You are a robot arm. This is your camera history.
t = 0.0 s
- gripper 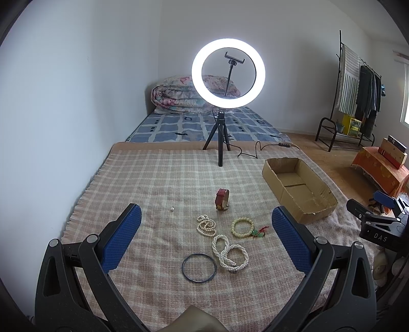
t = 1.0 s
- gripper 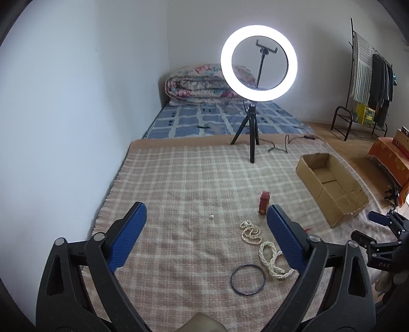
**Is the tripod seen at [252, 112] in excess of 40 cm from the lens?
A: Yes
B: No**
A

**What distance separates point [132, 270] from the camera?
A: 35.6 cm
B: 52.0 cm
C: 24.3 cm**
C

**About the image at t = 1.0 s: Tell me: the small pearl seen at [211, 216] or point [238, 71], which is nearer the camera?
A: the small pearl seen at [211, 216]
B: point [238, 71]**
A

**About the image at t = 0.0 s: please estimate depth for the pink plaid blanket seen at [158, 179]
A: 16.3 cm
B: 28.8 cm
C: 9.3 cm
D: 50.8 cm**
D

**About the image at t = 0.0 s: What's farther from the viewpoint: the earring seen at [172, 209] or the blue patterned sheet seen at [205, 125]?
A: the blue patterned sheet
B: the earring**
A

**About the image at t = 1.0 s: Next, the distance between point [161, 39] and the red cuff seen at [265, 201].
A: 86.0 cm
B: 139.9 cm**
B

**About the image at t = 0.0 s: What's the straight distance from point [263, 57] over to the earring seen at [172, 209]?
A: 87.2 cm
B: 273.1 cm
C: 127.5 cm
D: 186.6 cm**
D

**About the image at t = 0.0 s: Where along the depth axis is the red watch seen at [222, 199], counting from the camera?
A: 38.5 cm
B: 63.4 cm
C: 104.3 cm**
A

